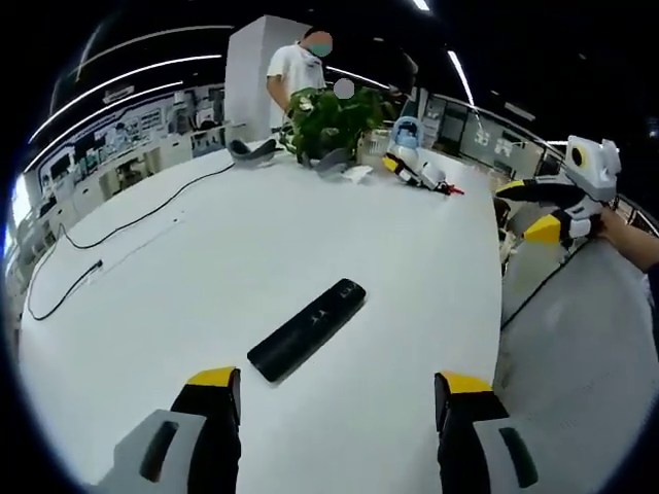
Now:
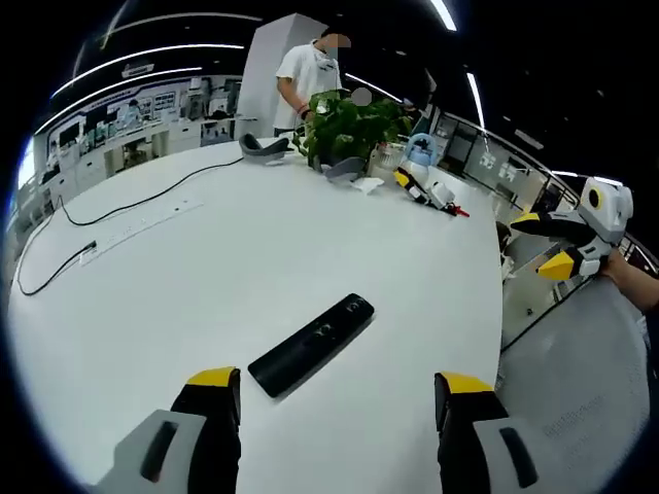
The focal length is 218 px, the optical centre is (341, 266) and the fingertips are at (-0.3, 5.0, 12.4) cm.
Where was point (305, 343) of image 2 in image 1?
[300, 328]
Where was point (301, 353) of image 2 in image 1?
[296, 338]
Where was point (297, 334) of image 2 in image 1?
[291, 321]
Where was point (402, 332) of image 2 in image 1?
[396, 314]
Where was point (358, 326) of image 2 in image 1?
[351, 309]
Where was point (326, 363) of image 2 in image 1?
[323, 345]
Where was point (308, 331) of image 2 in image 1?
[302, 317]
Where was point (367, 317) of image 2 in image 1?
[359, 299]
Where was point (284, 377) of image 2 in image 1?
[282, 361]
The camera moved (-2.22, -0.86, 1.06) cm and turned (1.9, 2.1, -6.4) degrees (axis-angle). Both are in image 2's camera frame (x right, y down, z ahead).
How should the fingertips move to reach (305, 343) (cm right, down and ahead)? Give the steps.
In image 1: (300, 328)
Lens distortion: small
With the camera's turn undone = (300, 328) rotated by (-1.9, -2.1, 6.4) degrees = (284, 331)
Shift in x = 284 - 305 = -21 px
Pixels from centre = 284 - 341 = -57 px
Depth = (focal length × move right - pixels from centre × move ahead) / shift = (218 × (-2.22) - (-57) × 1.06) / (-21) = (-483.96 - (-60.42)) / (-21) = -423.54 / (-21) = 20.2 cm
Right of the camera ≈ -3.5 cm
Down from the camera ≈ 7.5 cm
Offset = (right, down, depth) - fingertips = (-3.5, 7.5, 20.2) - (-0.3, 5.0, 12.4) = (-3.2, 2.5, 7.8) cm
If I closed now, would that point be between the fingertips? no
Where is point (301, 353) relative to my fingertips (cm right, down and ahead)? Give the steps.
In image 1: (296, 338)
Lens distortion: small
With the camera's turn undone = (296, 338) rotated by (-1.9, -2.1, 6.4) degrees = (279, 341)
Shift in x = 279 - 301 = -22 px
Pixels from centre = 279 - 341 = -62 px
Depth = (focal length × move right - pixels from centre × move ahead) / shift = (218 × (-2.22) - (-62) × 1.06) / (-22) = (-483.96 - (-65.72)) / (-22) = -418.24 / (-22) = 19.0 cm
Right of the camera ≈ -3.8 cm
Down from the camera ≈ 8.1 cm
Offset = (right, down, depth) - fingertips = (-3.8, 8.1, 19.0) - (-0.3, 5.0, 12.4) = (-3.5, 3.1, 6.6) cm
If I closed now, would that point be between the fingertips? no
